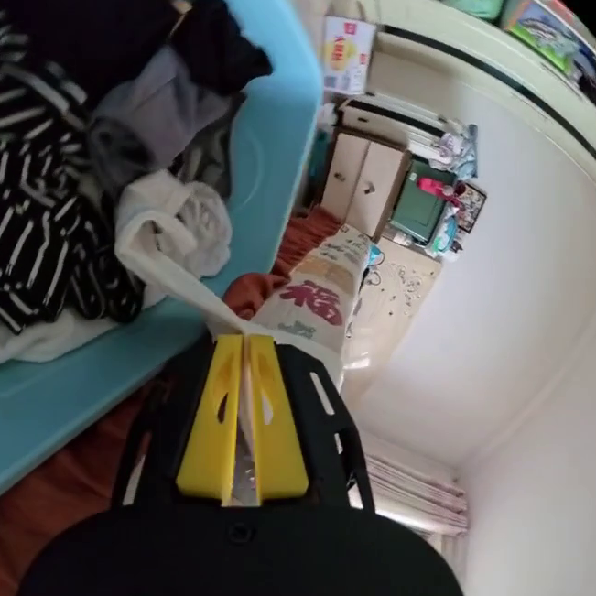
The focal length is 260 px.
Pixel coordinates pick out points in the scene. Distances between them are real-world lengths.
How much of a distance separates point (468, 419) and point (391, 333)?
59.80 inches

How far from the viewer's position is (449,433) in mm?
2559

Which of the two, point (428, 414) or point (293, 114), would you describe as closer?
point (293, 114)

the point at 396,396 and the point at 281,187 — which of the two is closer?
the point at 281,187

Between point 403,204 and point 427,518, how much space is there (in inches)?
117.78

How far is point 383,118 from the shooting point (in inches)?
50.55

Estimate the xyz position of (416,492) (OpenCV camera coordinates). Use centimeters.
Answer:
(142.0, 202.7, 218.7)

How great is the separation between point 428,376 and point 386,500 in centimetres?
133.7

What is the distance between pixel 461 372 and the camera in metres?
2.31

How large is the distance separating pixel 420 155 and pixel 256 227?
151.6 centimetres

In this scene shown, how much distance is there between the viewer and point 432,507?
204.9cm

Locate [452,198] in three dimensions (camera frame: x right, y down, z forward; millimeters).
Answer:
(1013, -651, 1476)

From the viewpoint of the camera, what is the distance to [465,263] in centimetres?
195.6

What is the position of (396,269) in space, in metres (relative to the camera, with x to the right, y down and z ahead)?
(0.813, -0.241, 2.062)

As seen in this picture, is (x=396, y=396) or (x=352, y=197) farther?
(x=396, y=396)

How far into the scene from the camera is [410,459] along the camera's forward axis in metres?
2.59

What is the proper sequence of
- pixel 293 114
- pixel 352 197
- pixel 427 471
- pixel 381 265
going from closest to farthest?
pixel 293 114 → pixel 352 197 → pixel 381 265 → pixel 427 471

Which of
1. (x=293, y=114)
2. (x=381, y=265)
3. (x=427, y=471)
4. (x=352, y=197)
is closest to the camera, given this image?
(x=293, y=114)

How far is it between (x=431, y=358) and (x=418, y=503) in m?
1.58

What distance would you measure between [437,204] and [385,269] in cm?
68.2

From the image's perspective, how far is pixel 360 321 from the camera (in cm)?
231.2

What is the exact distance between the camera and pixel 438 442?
2.64 meters

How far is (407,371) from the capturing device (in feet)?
8.14
